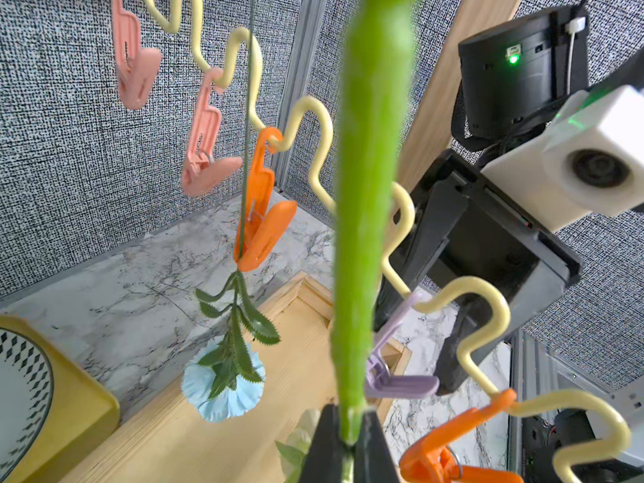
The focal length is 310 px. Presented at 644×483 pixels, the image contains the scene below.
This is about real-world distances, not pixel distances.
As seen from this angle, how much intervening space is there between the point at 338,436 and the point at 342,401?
0.041 ft

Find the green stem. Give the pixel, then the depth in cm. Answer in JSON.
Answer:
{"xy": [369, 177], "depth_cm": 4.2}

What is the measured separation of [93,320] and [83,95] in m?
0.28

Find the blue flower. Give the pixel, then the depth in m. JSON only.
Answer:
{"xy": [223, 388], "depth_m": 0.245}

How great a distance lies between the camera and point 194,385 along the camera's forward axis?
25.5 cm

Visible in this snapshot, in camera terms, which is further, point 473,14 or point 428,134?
point 428,134

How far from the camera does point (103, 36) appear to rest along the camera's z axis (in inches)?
15.85

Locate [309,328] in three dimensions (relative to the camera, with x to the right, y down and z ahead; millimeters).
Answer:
(-19, 140, 530)

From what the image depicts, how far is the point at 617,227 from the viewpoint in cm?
52.7

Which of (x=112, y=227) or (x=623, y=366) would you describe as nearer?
(x=112, y=227)

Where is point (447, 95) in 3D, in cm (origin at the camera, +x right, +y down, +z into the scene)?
(12.8, -13.8, 30.3)

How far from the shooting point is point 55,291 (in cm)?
45.6

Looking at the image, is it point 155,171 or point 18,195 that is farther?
point 155,171

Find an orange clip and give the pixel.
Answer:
(260,229)

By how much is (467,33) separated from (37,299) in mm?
597

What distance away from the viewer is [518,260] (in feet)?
0.51

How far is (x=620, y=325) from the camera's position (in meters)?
0.58

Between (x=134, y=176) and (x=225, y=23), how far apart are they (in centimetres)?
28.1

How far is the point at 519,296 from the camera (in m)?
0.15

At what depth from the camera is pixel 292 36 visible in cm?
65.9
